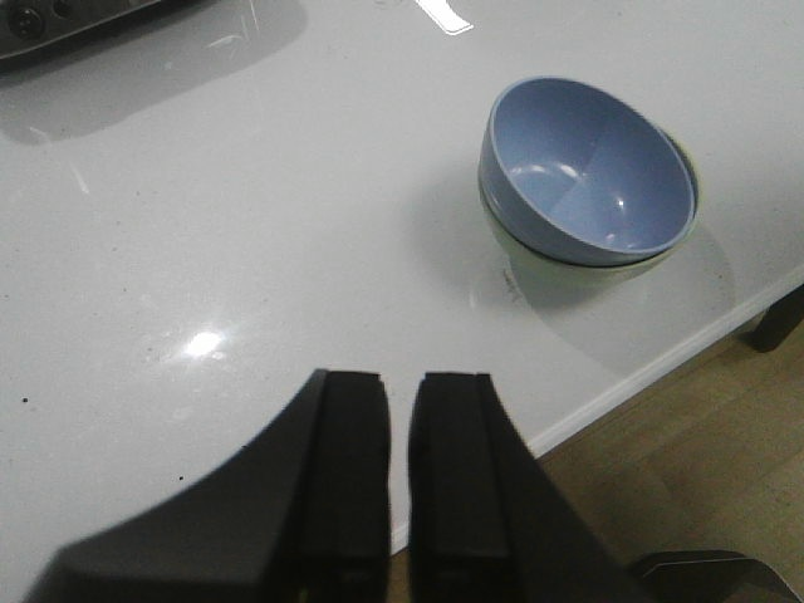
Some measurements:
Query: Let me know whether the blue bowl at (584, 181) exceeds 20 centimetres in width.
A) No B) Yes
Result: A) No
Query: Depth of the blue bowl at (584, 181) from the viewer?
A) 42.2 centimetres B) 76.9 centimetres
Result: A) 42.2 centimetres
